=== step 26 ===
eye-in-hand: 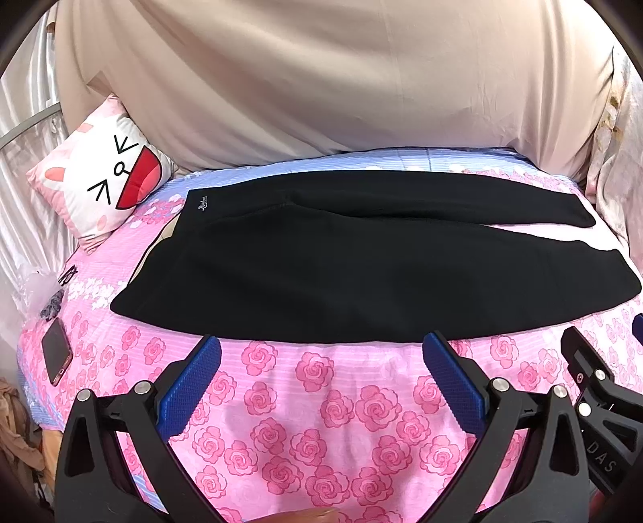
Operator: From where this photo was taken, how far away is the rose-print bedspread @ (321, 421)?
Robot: approximately 17.0 cm
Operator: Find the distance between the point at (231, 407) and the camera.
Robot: approximately 18.3 cm
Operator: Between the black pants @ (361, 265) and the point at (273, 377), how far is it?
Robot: approximately 15.2 cm
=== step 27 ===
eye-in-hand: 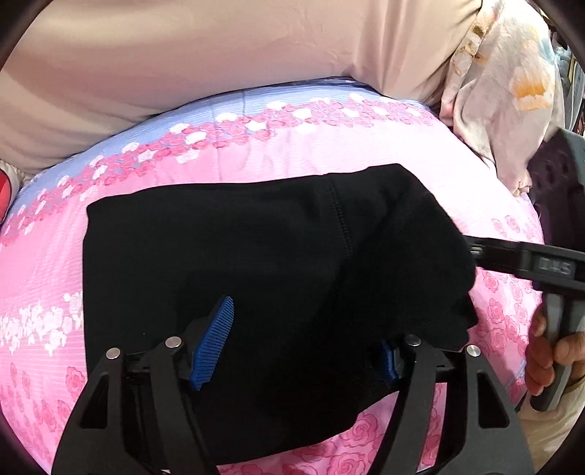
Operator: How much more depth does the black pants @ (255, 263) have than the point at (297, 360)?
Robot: approximately 2.7 cm
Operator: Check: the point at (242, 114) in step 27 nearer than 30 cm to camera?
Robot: no
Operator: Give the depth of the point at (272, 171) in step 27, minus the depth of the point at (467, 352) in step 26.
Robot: 7.3 cm
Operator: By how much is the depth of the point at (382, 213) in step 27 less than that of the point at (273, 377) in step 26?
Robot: 5.1 cm
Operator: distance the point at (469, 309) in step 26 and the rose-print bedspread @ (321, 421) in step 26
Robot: approximately 17.8 cm
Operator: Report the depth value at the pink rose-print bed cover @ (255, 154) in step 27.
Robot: approximately 29.0 cm
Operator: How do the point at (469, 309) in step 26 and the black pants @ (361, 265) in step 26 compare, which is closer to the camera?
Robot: the point at (469, 309) in step 26
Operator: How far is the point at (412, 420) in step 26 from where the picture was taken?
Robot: approximately 15.9 cm
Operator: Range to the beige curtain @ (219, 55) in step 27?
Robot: approximately 27.1 cm
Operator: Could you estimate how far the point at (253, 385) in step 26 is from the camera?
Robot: approximately 19.9 cm
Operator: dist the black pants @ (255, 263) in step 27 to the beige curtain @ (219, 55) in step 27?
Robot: approximately 36.2 cm
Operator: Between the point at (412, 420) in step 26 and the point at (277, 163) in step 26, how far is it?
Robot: approximately 58.5 cm
